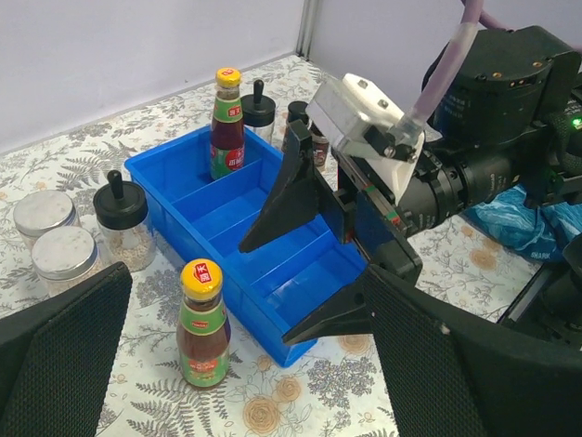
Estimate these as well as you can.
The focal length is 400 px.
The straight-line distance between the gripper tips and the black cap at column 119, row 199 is 35.8 cm.
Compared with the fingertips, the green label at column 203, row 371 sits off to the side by 4.7 cm left.
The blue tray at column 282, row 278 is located 37.7 cm from the end effector's fingertips.
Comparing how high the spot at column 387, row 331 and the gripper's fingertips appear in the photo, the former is lower.
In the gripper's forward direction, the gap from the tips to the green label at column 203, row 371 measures 5.5 cm.
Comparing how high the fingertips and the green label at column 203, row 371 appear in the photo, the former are higher.
